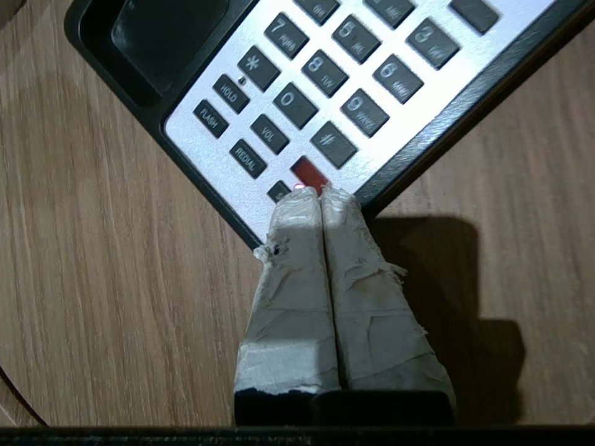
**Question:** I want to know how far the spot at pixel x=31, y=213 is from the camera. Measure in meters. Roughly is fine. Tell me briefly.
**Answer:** I'd estimate 0.21m.

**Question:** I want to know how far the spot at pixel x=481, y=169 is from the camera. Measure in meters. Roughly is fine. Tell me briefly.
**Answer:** I'd estimate 0.17m.

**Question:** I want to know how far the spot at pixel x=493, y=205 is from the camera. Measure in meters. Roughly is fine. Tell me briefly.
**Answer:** I'd estimate 0.17m.

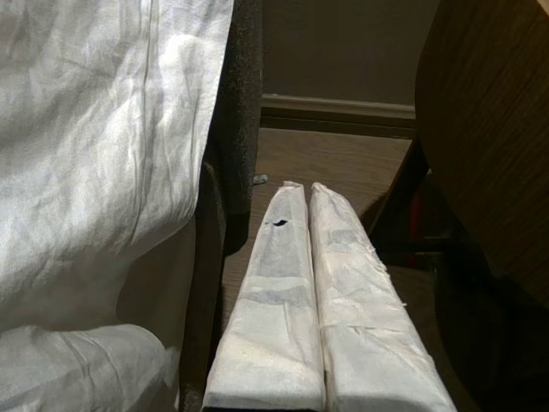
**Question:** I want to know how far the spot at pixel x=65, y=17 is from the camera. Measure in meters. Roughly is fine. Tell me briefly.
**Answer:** I'd estimate 0.18m.

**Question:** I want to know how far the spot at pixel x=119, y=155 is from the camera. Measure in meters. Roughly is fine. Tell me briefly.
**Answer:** I'd estimate 0.19m.

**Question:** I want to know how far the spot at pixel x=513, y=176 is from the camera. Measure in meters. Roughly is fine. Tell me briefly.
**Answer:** I'd estimate 0.27m.

